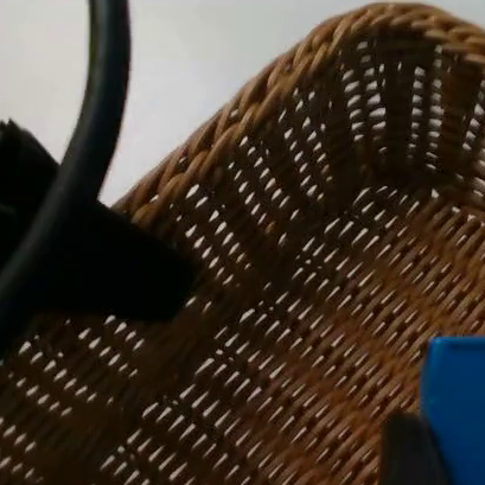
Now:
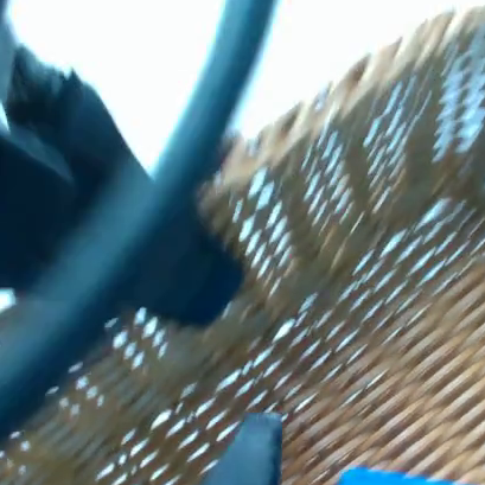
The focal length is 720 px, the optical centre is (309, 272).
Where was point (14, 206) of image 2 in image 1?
out of view
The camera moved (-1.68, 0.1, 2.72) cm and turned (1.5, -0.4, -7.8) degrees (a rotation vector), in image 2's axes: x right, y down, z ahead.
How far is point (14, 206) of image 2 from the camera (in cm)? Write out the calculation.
Same point in image 1: out of view, so can't triangulate
Estimated depth ≈ 15.0 cm
